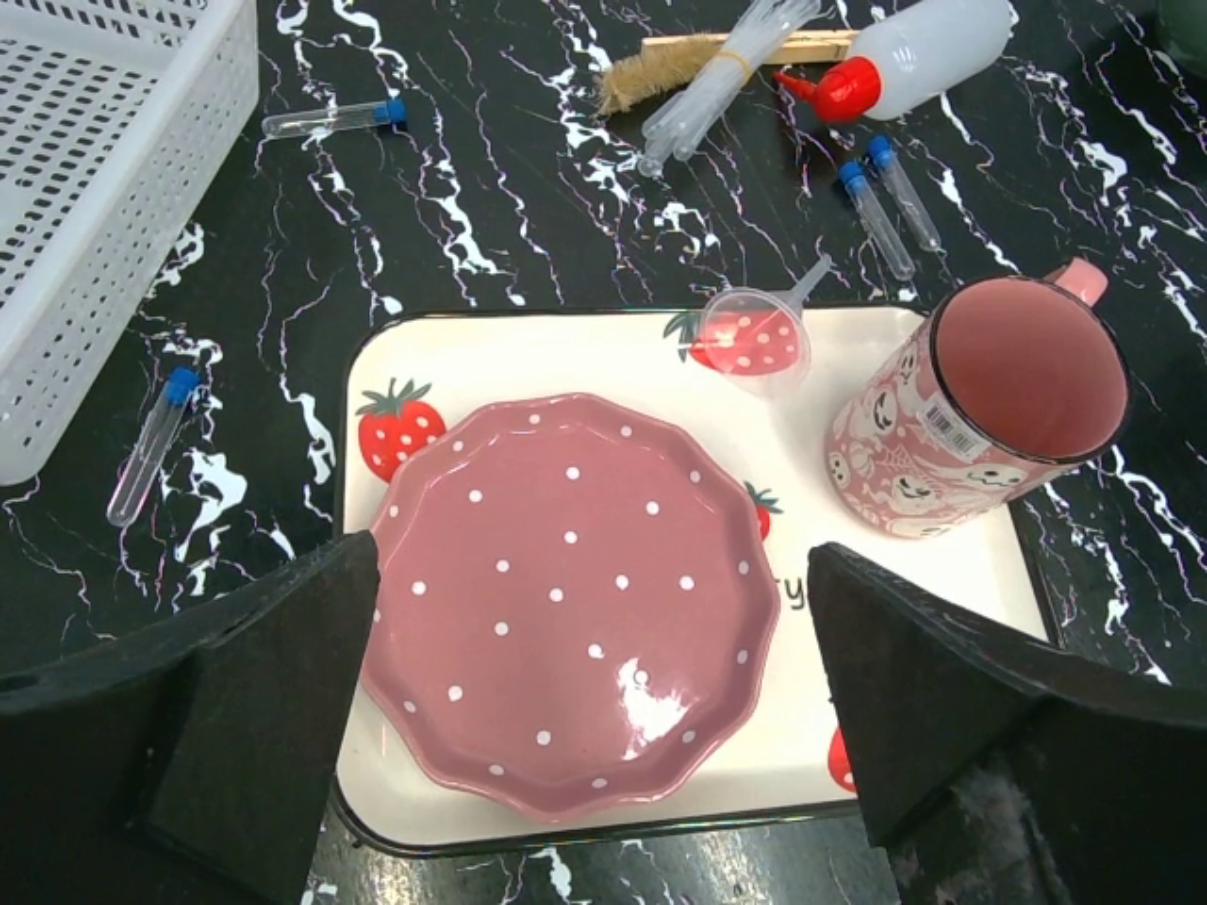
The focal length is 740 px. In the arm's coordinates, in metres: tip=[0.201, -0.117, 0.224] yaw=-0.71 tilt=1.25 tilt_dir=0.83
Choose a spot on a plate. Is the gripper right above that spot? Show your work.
Plate: pixel (566, 641)
Spot straight below the gripper: (560, 667)
Error right in the image: about 0.002 m
Error up in the image: about 0.013 m
Image right, in the arm's axes = (cos(yaw), sin(yaw)) = (cos(-0.71), sin(-0.71)) = (0.758, -0.652)
Image up, in the arm's axes = (-sin(yaw), cos(yaw)) = (0.652, 0.758)
Move = error right * image right + error up * image up = 0.002 * (0.758, -0.652) + 0.013 * (0.652, 0.758) = (0.010, 0.009) m
Target = tip + move = (0.201, -0.117) + (0.010, 0.009) = (0.211, -0.108) m
Distance to move = sqrt(0.010^2 + 0.009^2) = 0.013 m
Lined up (within 0.02 m)? 0.013 < 0.02, so yes
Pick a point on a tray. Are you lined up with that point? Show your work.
Tray: pixel (380, 379)
Spot straight below the gripper: (560, 667)
Error right in the image: about -0.100 m
Error up in the image: about 0.146 m
Image right, in the arm's axes = (cos(yaw), sin(yaw)) = (cos(-0.71), sin(-0.71)) = (0.758, -0.652)
Image up, in the arm's axes = (-sin(yaw), cos(yaw)) = (0.652, 0.758)
Move = error right * image right + error up * image up = -0.100 * (0.758, -0.652) + 0.146 * (0.652, 0.758) = (0.019, 0.176) m
Target = tip + move = (0.201, -0.117) + (0.019, 0.176) = (0.220, 0.059) m
Distance to move = sqrt(0.019^2 + 0.176^2) = 0.177 m
Lined up (within 0.02 m)? 0.177 >= 0.02, so no
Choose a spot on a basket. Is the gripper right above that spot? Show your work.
Basket: pixel (95, 189)
Spot straight below the gripper: (560, 667)
Error right in the image: about -0.205 m
Error up in the image: about 0.180 m
Image right, in the arm's axes = (cos(yaw), sin(yaw)) = (cos(-0.71), sin(-0.71)) = (0.758, -0.652)
Image up, in the arm's axes = (-sin(yaw), cos(yaw)) = (0.652, 0.758)
Move = error right * image right + error up * image up = -0.205 * (0.758, -0.652) + 0.180 * (0.652, 0.758) = (-0.038, 0.270) m
Target = tip + move = (0.201, -0.117) + (-0.038, 0.270) = (0.163, 0.153) m
Distance to move = sqrt((-0.038)^2 + 0.270^2) = 0.273 m
Lined up (within 0.02 m)? 0.273 >= 0.02, so no
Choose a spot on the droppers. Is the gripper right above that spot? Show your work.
Droppers: pixel (706, 95)
Spot straight below the gripper: (560, 667)
Error right in the image: about 0.078 m
Error up in the image: about 0.342 m
Image right, in the arm's axes = (cos(yaw), sin(yaw)) = (cos(-0.71), sin(-0.71)) = (0.758, -0.652)
Image up, in the arm's axes = (-sin(yaw), cos(yaw)) = (0.652, 0.758)
Move = error right * image right + error up * image up = 0.078 * (0.758, -0.652) + 0.342 * (0.652, 0.758) = (0.282, 0.208) m
Target = tip + move = (0.201, -0.117) + (0.282, 0.208) = (0.483, 0.091) m
Distance to move = sqrt(0.282^2 + 0.208^2) = 0.350 m
Lined up (within 0.02 m)? 0.350 >= 0.02, so no
